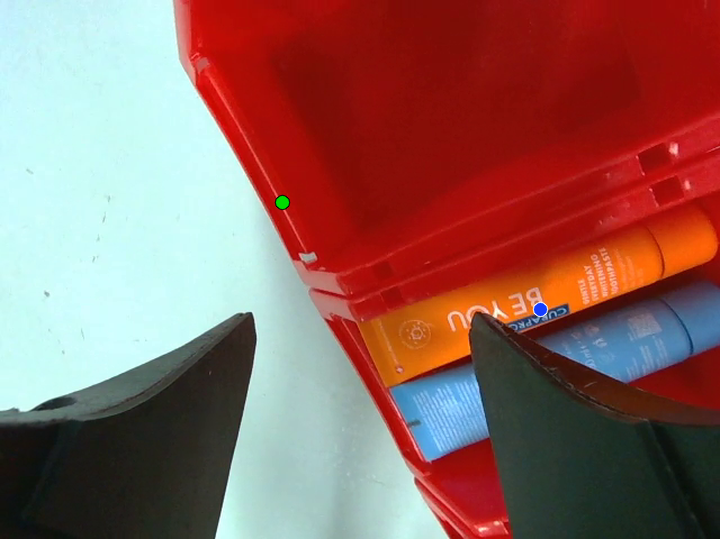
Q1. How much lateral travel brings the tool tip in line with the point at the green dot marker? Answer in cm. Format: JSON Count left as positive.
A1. {"left_cm": 3.5}

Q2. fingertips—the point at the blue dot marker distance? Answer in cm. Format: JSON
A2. {"estimate_cm": 8.3}

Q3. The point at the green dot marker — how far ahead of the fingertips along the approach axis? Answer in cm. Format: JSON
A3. {"estimate_cm": 6.5}

